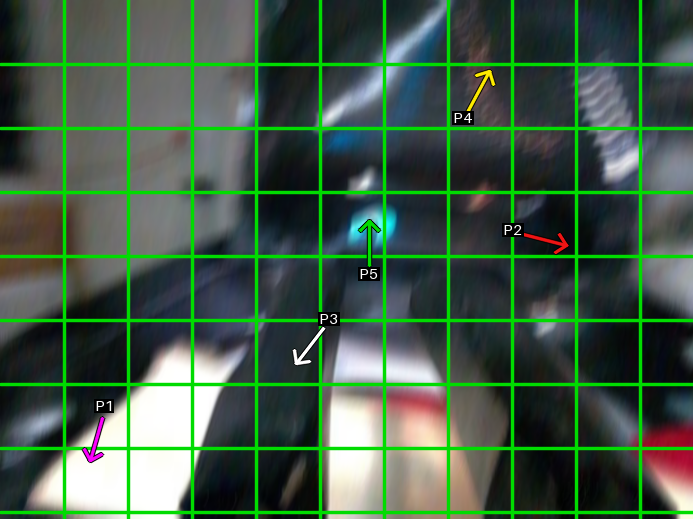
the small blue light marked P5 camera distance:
541 mm
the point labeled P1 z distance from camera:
199 mm
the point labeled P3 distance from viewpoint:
62 mm
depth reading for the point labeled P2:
517 mm
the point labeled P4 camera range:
502 mm
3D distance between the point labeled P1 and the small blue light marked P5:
395 mm
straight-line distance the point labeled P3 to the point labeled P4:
523 mm
